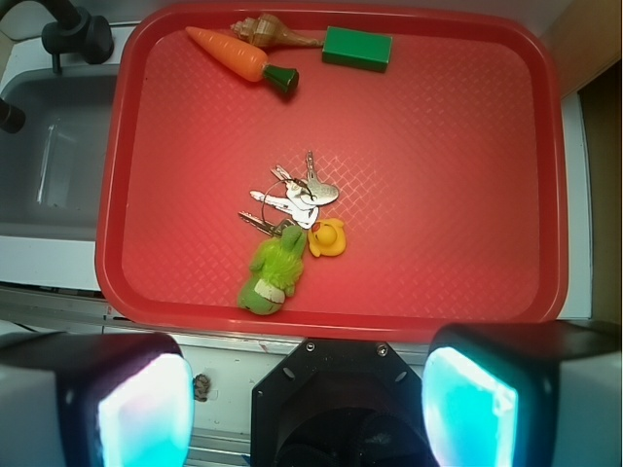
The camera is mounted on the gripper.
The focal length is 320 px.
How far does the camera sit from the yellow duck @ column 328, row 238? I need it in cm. 28.3 centimetres.
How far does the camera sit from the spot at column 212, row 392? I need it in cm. 29.1 centimetres.
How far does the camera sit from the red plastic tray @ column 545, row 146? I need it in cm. 28.4 centimetres.
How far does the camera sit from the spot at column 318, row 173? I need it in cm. 29.7 centimetres.
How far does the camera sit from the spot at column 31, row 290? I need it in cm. 32.0 centimetres.
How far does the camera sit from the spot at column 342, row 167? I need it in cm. 29.7 centimetres.
